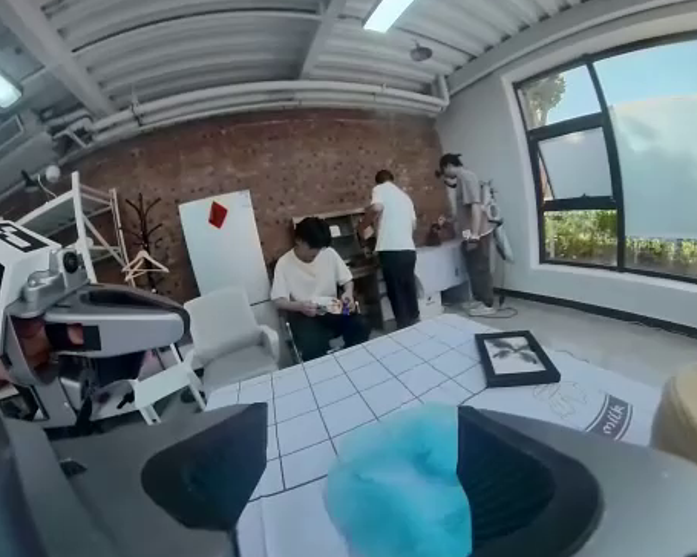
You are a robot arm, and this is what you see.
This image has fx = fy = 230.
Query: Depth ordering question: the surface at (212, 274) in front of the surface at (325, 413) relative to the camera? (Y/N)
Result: N
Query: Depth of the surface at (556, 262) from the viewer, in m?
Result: ~2.12 m
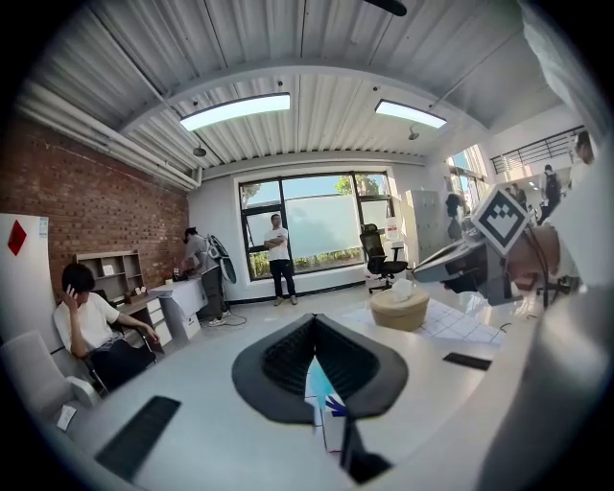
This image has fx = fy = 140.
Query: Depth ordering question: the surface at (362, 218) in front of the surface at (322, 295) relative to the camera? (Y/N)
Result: N
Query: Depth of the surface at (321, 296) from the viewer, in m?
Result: ~2.66 m
